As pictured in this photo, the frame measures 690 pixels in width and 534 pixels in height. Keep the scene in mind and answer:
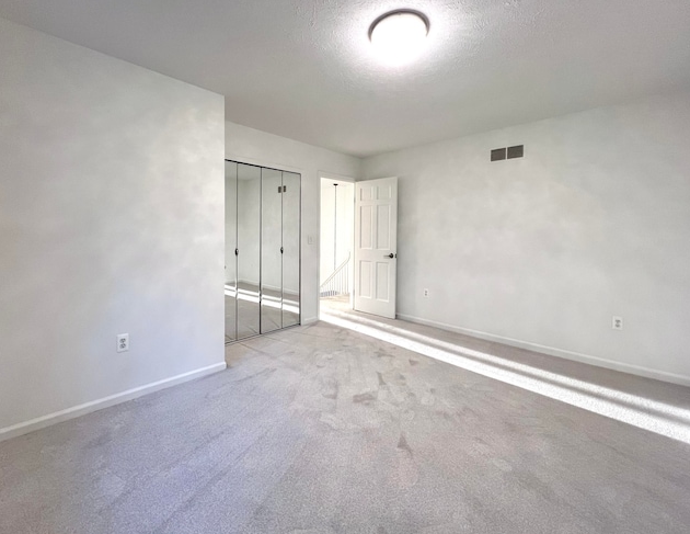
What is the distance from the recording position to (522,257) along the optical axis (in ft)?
12.2

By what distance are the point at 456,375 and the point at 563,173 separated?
89.3 inches

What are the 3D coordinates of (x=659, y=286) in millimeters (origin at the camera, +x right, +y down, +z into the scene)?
(2705, 170, 2910)

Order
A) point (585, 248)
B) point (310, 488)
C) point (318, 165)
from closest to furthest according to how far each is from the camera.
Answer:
point (310, 488) → point (585, 248) → point (318, 165)

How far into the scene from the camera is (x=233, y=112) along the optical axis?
3327mm

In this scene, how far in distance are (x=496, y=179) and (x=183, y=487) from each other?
13.0 feet

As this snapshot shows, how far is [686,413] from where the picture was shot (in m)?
2.36

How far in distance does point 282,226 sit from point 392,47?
2611mm

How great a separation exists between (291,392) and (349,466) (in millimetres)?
942

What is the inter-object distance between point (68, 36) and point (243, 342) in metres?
2.90

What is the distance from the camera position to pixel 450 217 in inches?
169

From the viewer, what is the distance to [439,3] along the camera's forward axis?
1767mm

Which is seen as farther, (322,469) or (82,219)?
(82,219)

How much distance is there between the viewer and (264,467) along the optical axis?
1.75m

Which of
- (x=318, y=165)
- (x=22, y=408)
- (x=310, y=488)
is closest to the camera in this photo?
(x=310, y=488)

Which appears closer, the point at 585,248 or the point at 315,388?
the point at 315,388

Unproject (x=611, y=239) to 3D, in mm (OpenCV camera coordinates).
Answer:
(2461, -252, 3124)

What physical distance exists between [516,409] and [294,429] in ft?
5.08

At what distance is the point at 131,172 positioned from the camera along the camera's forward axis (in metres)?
2.41

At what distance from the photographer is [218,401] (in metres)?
2.44

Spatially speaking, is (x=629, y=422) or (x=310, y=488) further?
(x=629, y=422)

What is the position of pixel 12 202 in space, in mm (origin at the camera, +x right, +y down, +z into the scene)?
(-1939, -377, 1962)

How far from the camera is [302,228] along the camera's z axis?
4.46 metres
